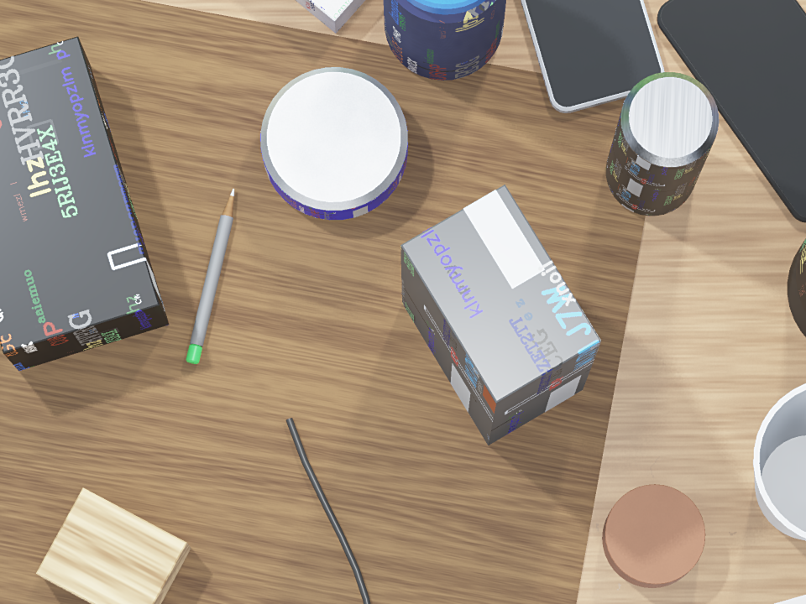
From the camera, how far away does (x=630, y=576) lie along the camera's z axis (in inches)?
62.91

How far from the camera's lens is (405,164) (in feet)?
5.423

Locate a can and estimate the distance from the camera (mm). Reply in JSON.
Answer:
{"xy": [661, 143], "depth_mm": 1532}

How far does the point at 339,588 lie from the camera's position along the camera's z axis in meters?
1.623

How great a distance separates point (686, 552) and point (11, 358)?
0.395m

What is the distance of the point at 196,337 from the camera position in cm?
164.2

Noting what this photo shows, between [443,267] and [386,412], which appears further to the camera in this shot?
[386,412]

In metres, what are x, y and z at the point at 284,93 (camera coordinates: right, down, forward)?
(-0.068, -0.120, 1.640)

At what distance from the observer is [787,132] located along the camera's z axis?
1.663 m

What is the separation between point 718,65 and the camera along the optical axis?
1670mm

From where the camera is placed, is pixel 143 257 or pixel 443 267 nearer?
pixel 443 267

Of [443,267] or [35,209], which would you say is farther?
[35,209]

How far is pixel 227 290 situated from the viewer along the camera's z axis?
1655 millimetres

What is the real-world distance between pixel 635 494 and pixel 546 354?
6.50 inches

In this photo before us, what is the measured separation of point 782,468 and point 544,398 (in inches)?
6.19

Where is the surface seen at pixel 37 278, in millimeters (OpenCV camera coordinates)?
(-204, -13, 1590)

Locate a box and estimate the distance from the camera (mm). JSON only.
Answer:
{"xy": [65, 216], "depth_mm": 1596}

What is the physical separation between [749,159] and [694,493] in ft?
0.656

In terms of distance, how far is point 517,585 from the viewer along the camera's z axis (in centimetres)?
162.3
